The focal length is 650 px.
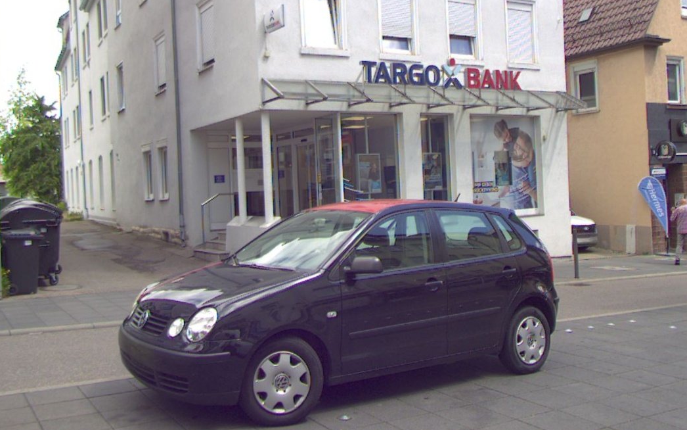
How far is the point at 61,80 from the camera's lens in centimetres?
4057

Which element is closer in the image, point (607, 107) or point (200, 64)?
point (200, 64)

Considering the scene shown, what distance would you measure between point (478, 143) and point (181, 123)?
7.70 meters

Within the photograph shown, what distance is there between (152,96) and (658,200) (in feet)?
51.2

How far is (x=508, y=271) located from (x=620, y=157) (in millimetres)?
17147

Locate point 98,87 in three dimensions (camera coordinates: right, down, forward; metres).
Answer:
(-10.49, -5.22, 26.86)

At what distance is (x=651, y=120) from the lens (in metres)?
20.5

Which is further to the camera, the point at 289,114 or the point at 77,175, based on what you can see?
the point at 77,175

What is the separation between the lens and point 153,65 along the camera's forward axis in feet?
61.4

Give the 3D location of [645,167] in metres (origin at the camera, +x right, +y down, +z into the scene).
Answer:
(9.22, -1.43, 20.37)

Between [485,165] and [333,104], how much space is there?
4.86m

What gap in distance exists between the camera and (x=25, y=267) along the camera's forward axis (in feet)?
36.0

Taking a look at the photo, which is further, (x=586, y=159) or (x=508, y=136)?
(x=586, y=159)

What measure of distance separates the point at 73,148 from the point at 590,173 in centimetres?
2746

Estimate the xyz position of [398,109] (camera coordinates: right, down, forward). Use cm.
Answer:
(125, -236, 1503)

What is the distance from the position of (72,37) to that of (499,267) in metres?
33.8

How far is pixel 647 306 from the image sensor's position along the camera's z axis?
9.09m

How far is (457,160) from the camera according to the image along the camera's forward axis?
52.5ft

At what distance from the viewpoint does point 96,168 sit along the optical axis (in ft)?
93.2

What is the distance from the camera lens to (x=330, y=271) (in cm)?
461

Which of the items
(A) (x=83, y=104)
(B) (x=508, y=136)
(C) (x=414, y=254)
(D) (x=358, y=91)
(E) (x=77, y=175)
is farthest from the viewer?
(E) (x=77, y=175)

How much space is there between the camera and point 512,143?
1728 cm

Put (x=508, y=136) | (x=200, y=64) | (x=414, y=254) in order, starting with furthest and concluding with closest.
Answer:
(x=508, y=136)
(x=200, y=64)
(x=414, y=254)
